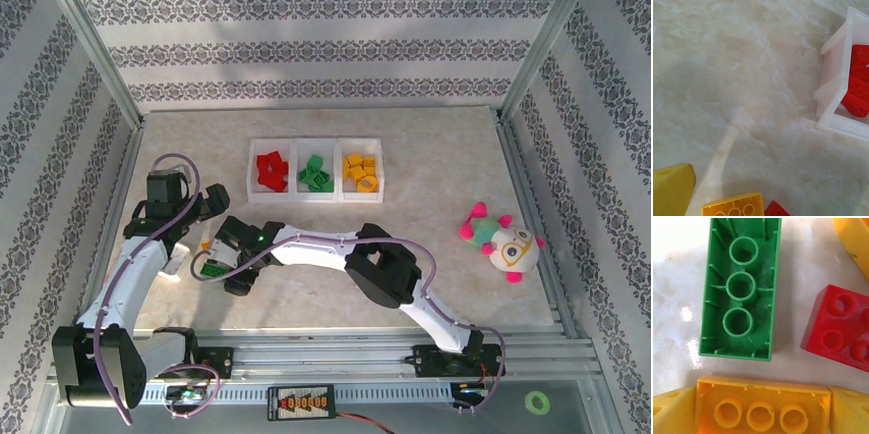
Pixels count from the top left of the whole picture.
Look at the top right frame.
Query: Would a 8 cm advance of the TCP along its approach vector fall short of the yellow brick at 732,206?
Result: no
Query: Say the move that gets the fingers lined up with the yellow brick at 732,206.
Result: Jog 5.6 cm left and 11.0 cm down.
